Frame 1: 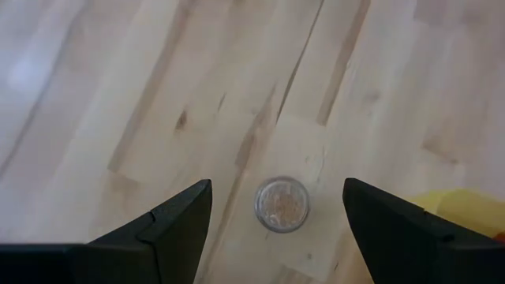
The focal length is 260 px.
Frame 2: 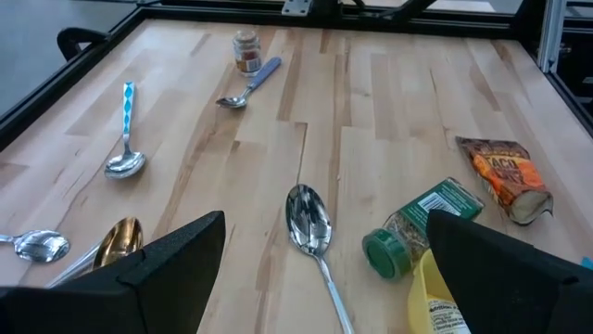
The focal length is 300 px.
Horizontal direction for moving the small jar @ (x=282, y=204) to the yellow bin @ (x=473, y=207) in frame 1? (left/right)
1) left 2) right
2
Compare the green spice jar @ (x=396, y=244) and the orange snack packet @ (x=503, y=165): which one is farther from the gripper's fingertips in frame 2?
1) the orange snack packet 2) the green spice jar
1
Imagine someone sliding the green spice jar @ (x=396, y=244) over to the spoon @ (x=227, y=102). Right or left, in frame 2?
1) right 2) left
2
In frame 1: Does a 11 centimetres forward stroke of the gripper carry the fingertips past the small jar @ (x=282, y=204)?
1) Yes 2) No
1
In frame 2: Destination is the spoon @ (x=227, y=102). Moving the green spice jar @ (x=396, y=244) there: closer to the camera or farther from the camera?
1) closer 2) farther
2
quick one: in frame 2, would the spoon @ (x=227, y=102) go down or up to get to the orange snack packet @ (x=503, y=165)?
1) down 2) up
1
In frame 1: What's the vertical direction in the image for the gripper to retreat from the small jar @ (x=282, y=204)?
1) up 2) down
1
